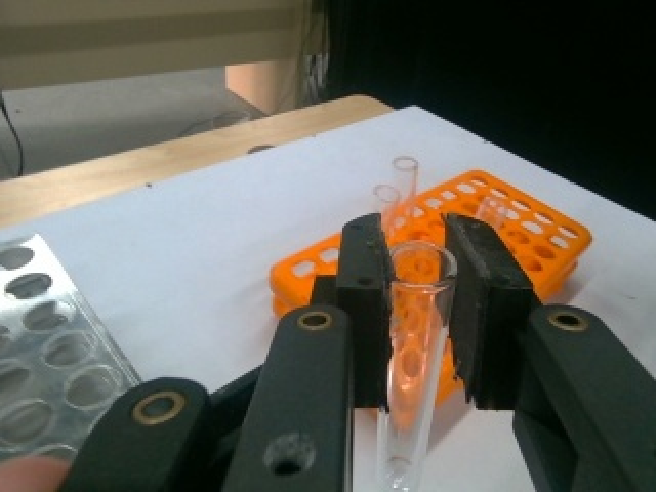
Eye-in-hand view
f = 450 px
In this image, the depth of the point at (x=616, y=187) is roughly 102.0 cm.
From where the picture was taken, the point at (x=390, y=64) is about 145.2 cm away.
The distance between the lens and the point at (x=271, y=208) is 41.1 cm.
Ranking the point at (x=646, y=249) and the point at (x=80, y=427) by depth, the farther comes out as the point at (x=646, y=249).
